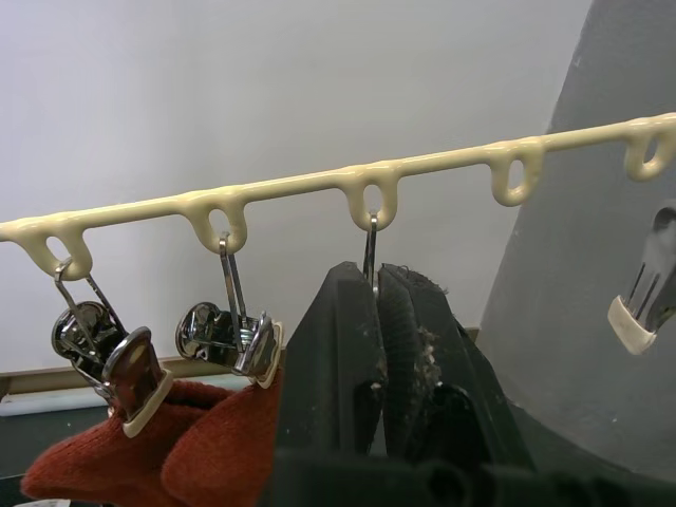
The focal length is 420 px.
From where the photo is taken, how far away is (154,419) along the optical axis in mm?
157

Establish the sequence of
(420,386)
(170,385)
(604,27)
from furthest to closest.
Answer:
(604,27) > (170,385) > (420,386)

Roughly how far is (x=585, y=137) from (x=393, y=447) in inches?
4.35

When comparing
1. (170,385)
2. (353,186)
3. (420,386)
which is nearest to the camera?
(420,386)

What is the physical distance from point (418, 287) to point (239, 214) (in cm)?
6.4

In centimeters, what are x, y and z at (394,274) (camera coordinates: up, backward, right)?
(-0.5, -8.7, 1.2)

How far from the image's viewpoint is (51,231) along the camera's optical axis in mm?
118

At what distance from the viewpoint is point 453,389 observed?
0.204ft

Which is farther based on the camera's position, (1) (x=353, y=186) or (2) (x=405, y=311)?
(1) (x=353, y=186)

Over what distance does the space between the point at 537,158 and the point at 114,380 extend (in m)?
0.164

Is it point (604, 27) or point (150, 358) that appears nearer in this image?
point (150, 358)

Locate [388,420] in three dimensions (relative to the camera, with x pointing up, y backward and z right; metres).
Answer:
(-0.029, -0.069, 0.009)

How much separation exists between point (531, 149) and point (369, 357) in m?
0.094

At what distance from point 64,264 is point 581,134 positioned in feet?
0.536

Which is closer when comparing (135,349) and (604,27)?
(135,349)

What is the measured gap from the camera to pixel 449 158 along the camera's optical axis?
12.3 cm

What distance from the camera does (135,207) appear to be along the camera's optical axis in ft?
0.397

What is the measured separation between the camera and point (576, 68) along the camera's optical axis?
75.3 cm

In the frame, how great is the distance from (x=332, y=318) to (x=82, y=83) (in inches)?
29.38

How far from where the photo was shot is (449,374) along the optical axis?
2.50 inches

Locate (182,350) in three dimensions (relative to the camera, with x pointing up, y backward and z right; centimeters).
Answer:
(-4.0, -16.1, -6.0)

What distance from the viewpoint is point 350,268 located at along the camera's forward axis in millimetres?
89

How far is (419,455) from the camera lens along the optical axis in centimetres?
6.6
